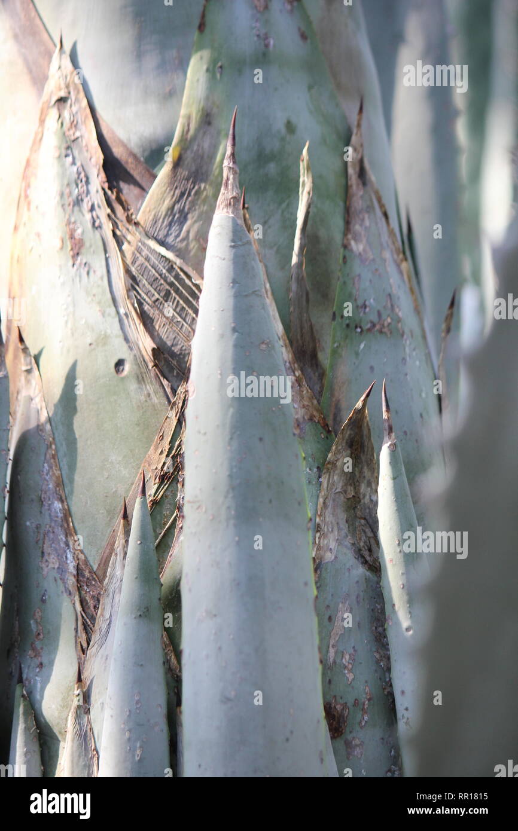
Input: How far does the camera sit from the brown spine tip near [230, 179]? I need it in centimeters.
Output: 48 cm
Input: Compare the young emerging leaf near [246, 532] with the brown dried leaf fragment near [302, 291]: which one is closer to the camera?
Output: the young emerging leaf
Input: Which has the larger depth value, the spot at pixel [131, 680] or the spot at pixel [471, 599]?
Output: the spot at pixel [131, 680]
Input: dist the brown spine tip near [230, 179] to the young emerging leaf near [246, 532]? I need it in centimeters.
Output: 13 cm
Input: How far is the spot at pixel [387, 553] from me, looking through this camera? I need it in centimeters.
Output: 50 cm
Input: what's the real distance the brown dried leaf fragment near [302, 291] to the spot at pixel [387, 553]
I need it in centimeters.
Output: 12 cm
